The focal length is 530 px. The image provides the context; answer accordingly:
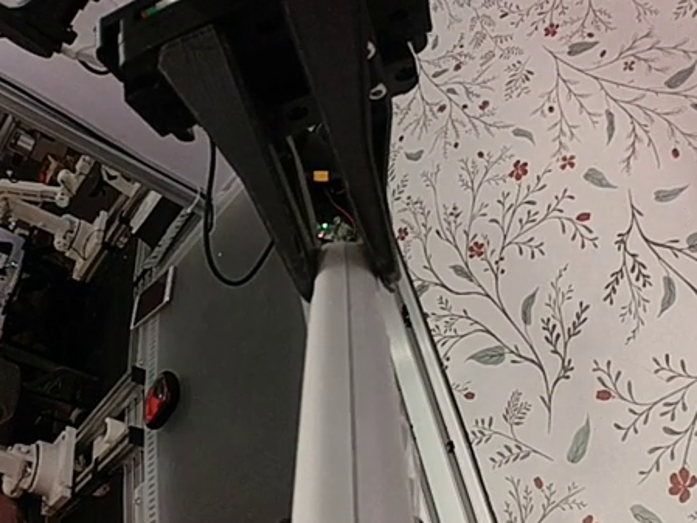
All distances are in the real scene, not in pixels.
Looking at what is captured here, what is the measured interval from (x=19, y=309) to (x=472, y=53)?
12.491 ft

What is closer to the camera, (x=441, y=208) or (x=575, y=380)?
(x=575, y=380)

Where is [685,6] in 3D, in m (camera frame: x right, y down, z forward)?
(0.286, -0.217, 0.352)

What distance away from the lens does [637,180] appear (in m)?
0.340

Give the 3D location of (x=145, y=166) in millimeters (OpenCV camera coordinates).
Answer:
(-326, -152, 801)

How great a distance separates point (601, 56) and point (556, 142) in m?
0.094

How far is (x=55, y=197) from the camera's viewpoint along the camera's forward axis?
1.202m

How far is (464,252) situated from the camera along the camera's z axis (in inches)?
17.17

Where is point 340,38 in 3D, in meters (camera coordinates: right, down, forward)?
(-0.002, -0.058, 0.129)

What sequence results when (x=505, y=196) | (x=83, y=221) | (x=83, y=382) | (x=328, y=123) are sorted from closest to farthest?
(x=328, y=123)
(x=505, y=196)
(x=83, y=221)
(x=83, y=382)

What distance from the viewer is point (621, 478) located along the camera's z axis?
0.268 meters

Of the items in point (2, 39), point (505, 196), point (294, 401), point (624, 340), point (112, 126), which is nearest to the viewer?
point (624, 340)

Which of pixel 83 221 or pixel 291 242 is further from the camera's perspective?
pixel 83 221

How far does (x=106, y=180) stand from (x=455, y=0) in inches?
38.81

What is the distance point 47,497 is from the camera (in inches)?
32.99

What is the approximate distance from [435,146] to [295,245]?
0.413 m

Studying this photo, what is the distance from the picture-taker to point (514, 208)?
0.415 m

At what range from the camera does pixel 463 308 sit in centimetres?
41.3

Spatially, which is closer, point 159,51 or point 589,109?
point 159,51

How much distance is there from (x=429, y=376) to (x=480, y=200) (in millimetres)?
155

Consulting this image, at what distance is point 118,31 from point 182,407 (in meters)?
0.616

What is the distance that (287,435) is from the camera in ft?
1.640

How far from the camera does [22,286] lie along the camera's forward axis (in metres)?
3.390
